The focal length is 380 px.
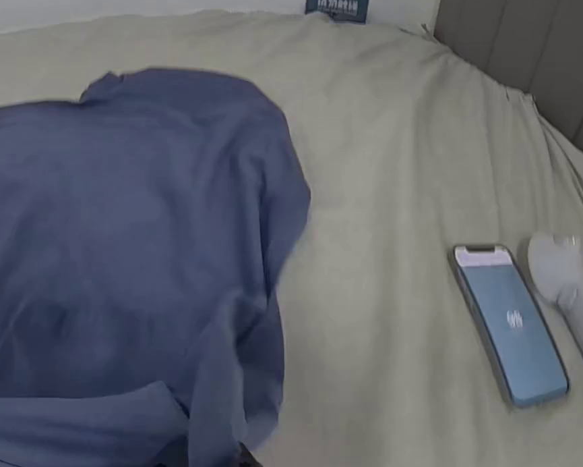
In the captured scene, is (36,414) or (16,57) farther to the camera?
(16,57)

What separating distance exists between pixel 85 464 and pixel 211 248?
7.06 inches

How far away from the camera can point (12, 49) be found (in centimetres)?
61.5

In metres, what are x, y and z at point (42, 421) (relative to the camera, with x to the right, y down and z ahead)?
(-0.104, 0.079, 0.125)

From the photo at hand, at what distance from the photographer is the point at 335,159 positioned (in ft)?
1.287

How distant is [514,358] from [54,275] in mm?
352

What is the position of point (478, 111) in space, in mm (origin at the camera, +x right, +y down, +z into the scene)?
(292, -190, 540)

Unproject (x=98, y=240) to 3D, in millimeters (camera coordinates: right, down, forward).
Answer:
(-147, 3, 268)

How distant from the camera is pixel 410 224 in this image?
340mm

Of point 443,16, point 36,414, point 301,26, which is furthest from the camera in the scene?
point 443,16

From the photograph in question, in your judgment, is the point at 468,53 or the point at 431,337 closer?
the point at 431,337

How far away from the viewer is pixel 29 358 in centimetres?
19.2

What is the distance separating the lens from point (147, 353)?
0.216 m

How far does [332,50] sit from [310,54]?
2.23 inches

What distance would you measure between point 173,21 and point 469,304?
0.802m

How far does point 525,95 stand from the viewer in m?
0.588

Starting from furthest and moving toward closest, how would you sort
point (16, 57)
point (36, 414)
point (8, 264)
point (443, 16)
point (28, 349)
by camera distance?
point (443, 16), point (16, 57), point (8, 264), point (28, 349), point (36, 414)

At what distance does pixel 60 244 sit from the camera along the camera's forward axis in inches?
10.22

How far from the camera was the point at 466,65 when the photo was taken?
0.737 m

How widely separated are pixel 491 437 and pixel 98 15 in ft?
4.045

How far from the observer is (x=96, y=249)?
26.2cm

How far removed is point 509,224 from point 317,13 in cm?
82.8

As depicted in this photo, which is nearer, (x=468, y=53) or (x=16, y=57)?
(x=16, y=57)
